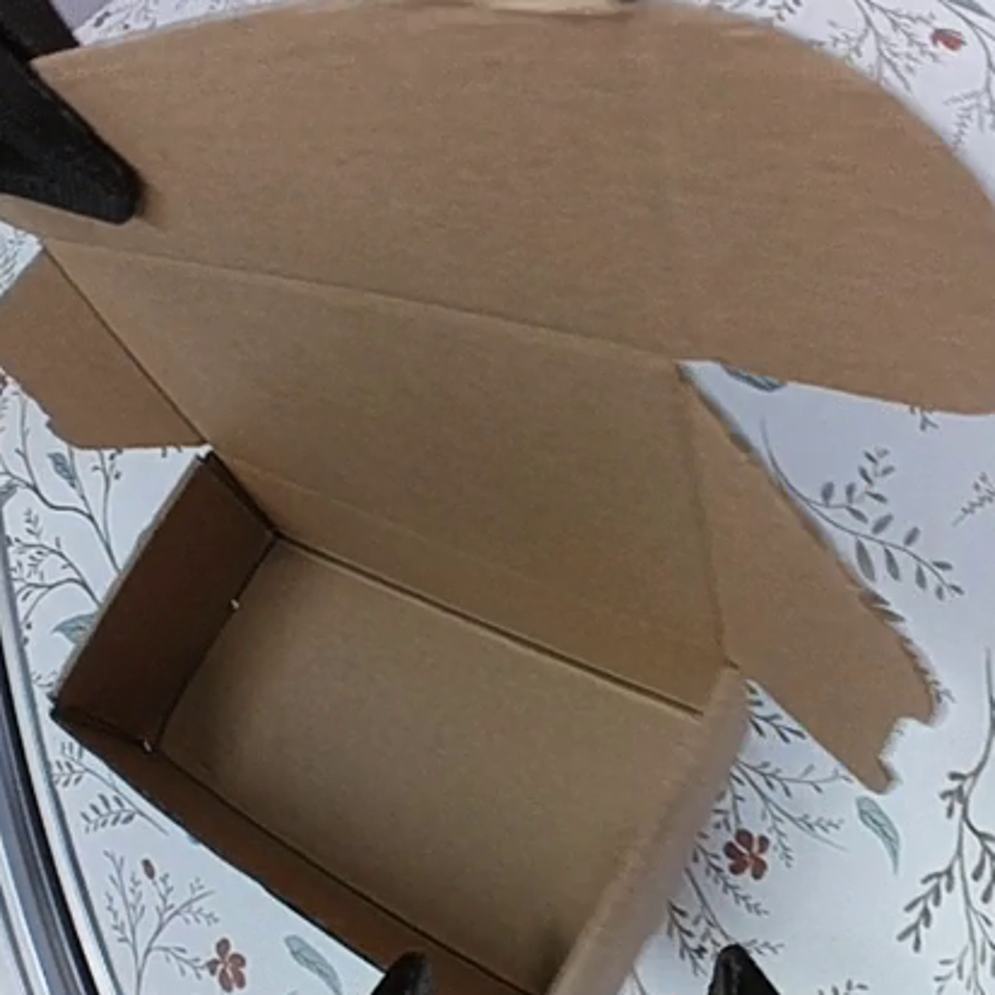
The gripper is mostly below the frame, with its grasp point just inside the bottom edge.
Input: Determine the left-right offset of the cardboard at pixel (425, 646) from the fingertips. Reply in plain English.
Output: Compared with the fingertips, the cardboard at pixel (425, 646) sits off to the side by 4 cm to the left.
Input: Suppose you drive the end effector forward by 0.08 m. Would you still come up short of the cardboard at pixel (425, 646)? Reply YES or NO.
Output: YES
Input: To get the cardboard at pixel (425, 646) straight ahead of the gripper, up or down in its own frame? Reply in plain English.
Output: For pointing at the cardboard at pixel (425, 646), the required vertical shift in the gripper's frame is down.
